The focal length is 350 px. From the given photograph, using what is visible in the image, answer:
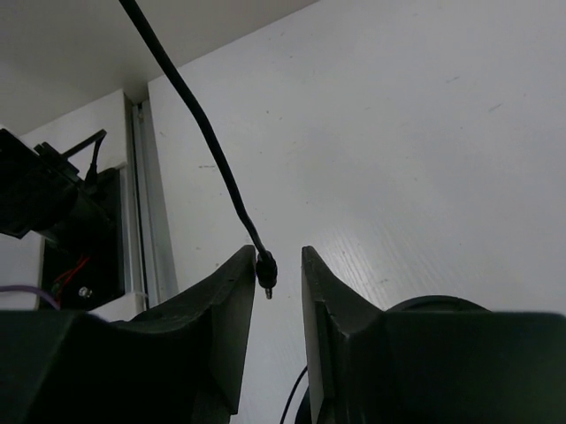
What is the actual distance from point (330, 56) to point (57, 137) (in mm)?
451

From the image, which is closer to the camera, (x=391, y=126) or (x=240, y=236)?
(x=240, y=236)

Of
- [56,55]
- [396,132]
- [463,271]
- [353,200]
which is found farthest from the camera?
[56,55]

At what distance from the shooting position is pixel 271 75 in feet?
1.651

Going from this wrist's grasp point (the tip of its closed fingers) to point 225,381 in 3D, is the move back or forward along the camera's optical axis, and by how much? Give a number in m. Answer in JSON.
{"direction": "back", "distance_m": 0.061}

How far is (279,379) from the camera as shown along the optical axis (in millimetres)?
273

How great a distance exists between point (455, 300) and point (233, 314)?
200mm

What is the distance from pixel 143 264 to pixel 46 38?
0.371 meters

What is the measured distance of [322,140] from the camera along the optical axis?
404 millimetres

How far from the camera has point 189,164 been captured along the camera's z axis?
17.51 inches

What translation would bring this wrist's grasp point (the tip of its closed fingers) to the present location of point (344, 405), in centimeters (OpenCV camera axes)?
(1.5, 1.3, -9.3)

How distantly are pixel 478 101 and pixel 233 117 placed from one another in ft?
0.983

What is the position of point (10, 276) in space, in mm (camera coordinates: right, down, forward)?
(-343, 81, 419)

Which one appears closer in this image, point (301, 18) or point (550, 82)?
point (550, 82)

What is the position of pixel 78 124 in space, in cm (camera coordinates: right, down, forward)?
(-34.6, -13.9, 55.9)

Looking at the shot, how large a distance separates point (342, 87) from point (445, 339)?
452mm

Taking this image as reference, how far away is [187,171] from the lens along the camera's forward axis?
438 millimetres

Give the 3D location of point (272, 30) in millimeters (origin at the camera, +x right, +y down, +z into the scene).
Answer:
(-30, -296, 570)

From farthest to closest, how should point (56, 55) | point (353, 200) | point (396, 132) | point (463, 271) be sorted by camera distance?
point (56, 55) > point (396, 132) > point (353, 200) > point (463, 271)

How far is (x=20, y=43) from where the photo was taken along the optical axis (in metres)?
0.484

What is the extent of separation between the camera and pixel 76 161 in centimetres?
50.5

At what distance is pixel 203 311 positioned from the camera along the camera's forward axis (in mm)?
78

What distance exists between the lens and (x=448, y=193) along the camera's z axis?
32.3cm

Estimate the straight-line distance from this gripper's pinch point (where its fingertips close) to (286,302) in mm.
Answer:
170

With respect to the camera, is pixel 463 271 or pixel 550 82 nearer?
pixel 463 271

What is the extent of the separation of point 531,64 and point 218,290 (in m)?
0.447

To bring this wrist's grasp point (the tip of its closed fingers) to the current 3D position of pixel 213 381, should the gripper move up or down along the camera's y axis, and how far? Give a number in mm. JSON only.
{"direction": "down", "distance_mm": 19}
